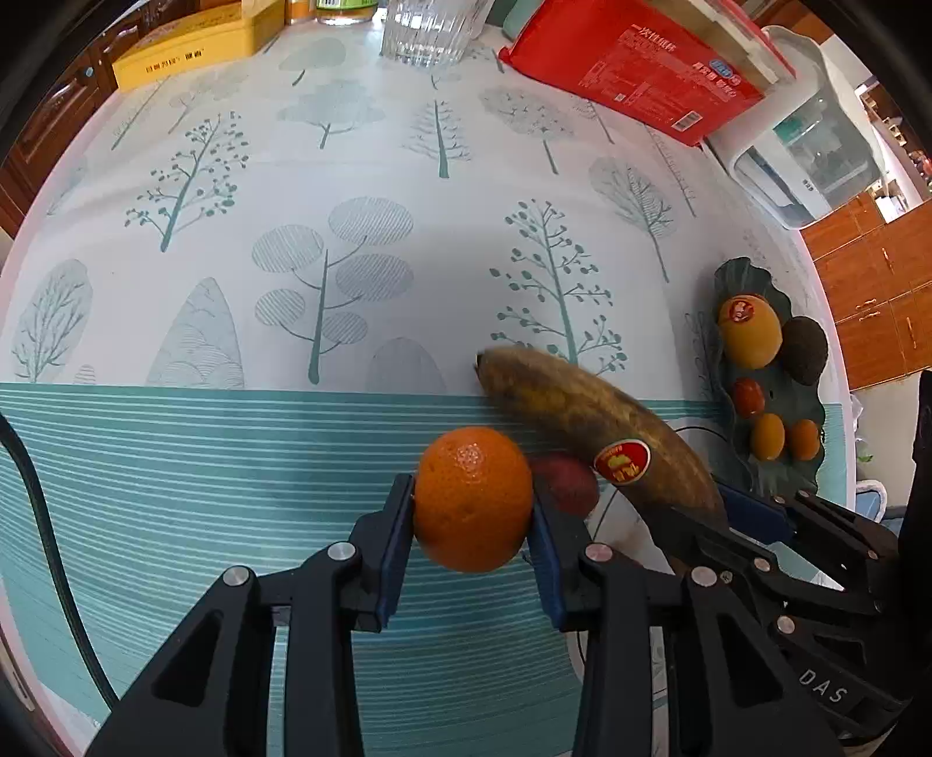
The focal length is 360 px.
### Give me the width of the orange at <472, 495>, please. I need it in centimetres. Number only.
3

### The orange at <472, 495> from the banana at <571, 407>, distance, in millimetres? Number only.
61

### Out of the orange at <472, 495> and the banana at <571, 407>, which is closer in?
orange

